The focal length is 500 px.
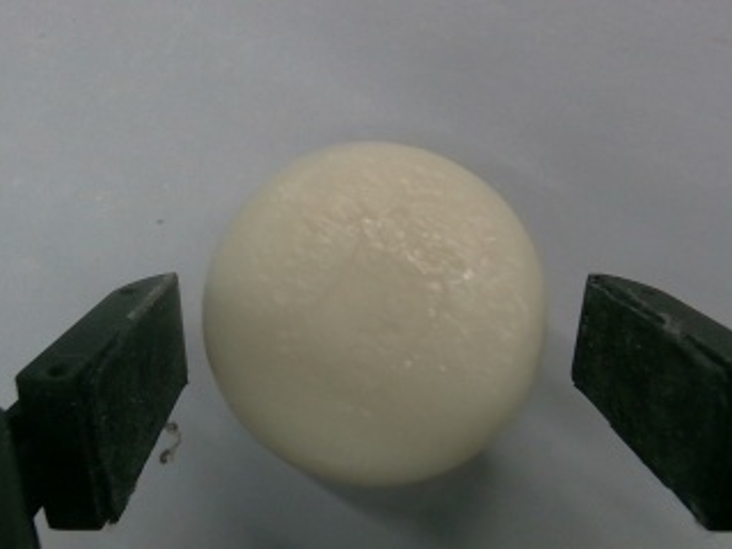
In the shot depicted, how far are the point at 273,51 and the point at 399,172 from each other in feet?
0.205

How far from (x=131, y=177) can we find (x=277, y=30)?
0.177 ft

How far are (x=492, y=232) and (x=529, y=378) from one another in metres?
0.026

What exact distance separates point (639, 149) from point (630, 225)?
19mm

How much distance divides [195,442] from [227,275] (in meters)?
0.050

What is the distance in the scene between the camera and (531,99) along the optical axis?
0.410 ft

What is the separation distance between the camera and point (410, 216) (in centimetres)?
8.9

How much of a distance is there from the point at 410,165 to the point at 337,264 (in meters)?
0.022

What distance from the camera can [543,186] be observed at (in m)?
0.122

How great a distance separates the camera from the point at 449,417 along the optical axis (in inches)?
3.35

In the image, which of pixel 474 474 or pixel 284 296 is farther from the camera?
pixel 474 474

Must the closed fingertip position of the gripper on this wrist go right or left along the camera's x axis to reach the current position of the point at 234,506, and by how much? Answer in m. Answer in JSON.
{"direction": "left", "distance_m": 0.034}

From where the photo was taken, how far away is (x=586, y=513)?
11.3 cm

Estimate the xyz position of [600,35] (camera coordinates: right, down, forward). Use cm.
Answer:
(5.8, -6.0, 12.7)

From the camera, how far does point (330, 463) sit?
85 millimetres

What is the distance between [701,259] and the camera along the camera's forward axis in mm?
120

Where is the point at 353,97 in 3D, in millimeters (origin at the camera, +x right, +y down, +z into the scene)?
(-3, -45, 126)

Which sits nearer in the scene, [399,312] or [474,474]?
[399,312]

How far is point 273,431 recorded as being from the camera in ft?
0.284

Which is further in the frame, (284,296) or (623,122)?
(623,122)

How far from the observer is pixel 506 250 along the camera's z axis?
0.292 feet

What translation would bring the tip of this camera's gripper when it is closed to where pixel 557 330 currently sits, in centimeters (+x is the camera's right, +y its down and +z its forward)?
(4.2, 0.7, 0.6)

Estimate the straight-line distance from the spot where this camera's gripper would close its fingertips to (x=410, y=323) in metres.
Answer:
0.027

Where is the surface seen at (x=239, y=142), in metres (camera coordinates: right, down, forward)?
(-0.032, -0.034, 0.125)

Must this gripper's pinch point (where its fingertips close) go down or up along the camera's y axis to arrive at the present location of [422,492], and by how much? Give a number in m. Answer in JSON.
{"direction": "down", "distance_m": 0.043}
